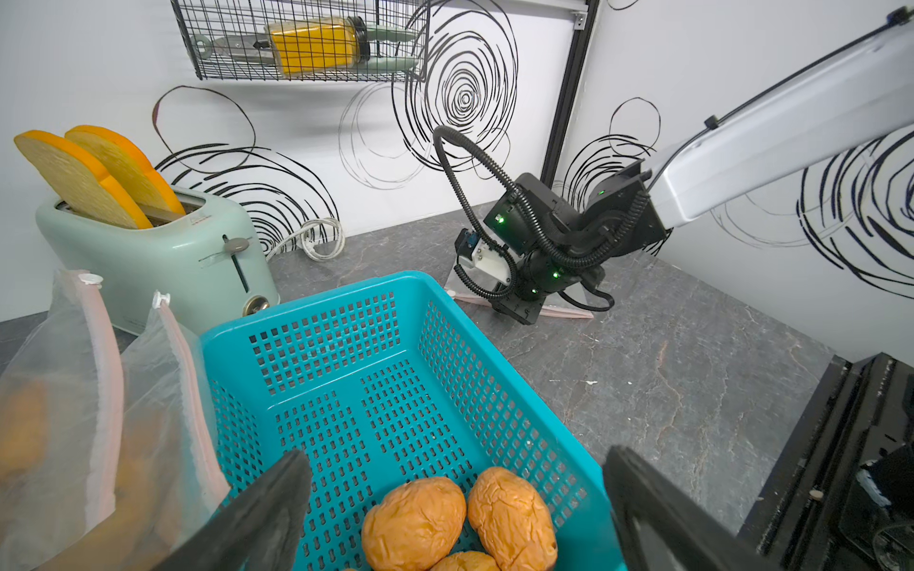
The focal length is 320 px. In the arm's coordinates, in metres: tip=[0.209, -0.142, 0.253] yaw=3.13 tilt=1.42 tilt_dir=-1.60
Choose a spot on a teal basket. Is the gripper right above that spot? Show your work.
Teal basket: pixel (345, 345)
Spot straight below the gripper: below the picture
Gap right in the picture ≈ -0.113 m
Gap up in the picture ≈ 0.241 m
Picture right, in the arm's axes = (cos(yaw), sin(yaw)) = (cos(3.13), sin(3.13)) = (-1.000, 0.012)
Picture up, in the arm's axes = (-sin(yaw), cos(yaw)) = (-0.012, -1.000)
Move = gap right * picture right + gap up * picture up = -0.113 * (-1.000, 0.012) + 0.241 * (-0.012, -1.000) = (0.110, -0.242) m
New position = tip + move = (0.209, -0.142) + (0.110, -0.242) = (0.319, -0.384) m
Length of the move = sqrt(0.110^2 + (-0.242)^2) = 0.266 m
Lined up (within 0.02 m)? 0.266 >= 0.02, so no
